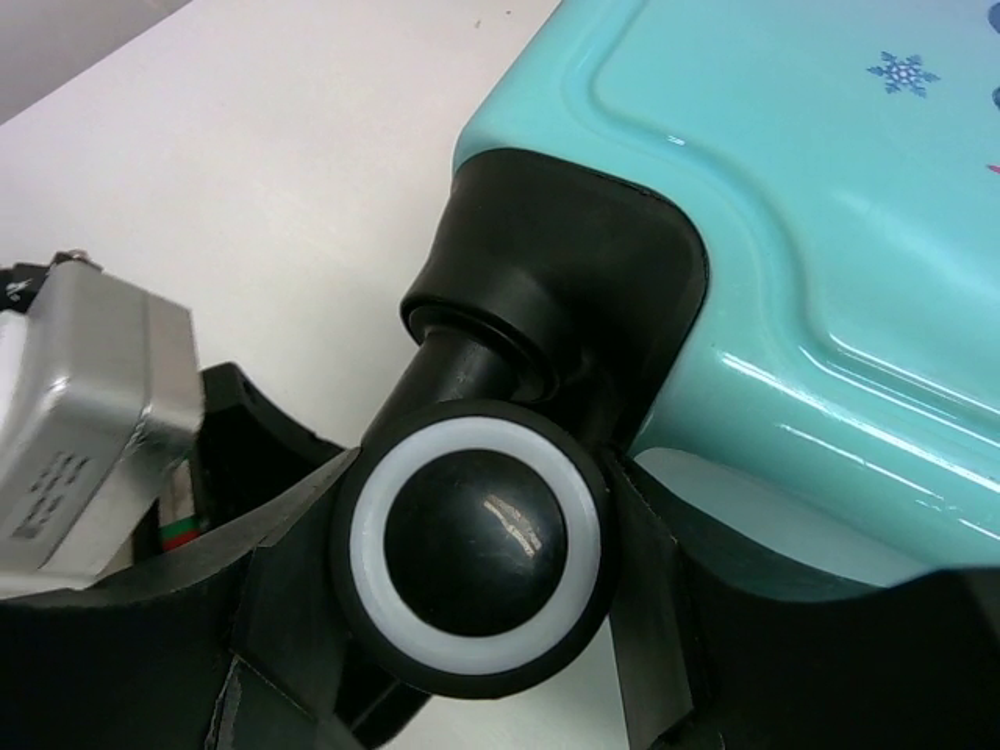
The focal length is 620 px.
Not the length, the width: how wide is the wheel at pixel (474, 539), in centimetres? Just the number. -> 5.2
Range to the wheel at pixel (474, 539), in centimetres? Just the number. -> 11.3
